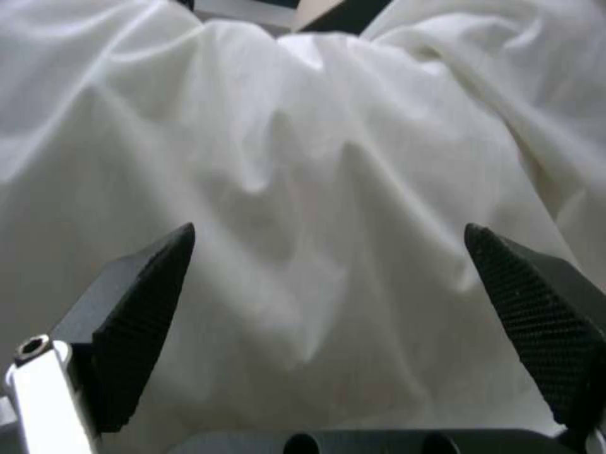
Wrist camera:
Which sits further from the lens, the point at (542,145) or the point at (546,349)? The point at (542,145).
Which of the point at (236,422) and the point at (424,80) is the camera farther from? The point at (424,80).
How far into the scene is the white sheet located at (303,158), counting from the camera? ~17.7 centimetres.
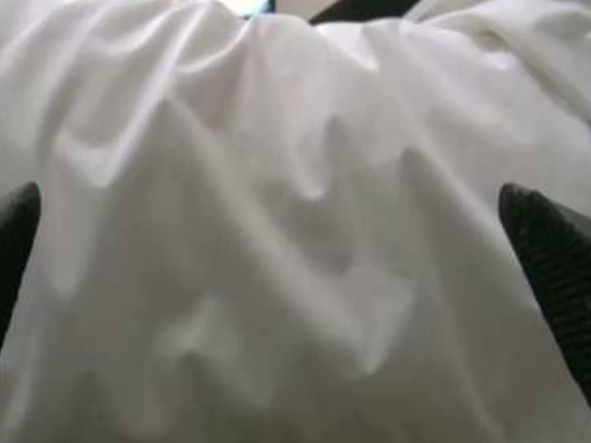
How far into the scene is the white sheet located at (224,255), counting from the camera? ~27.5 centimetres.
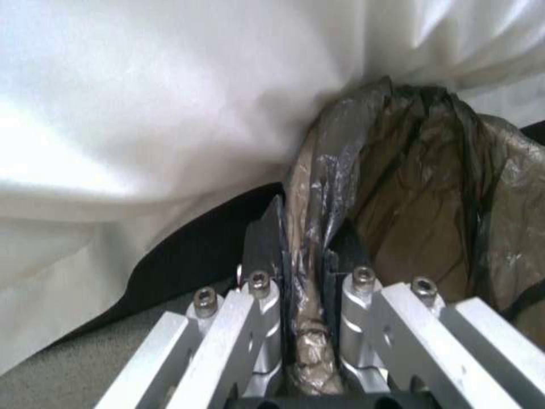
How far into the scene is the point at (333,326), counting from the camera? ~10.6 centimetres.
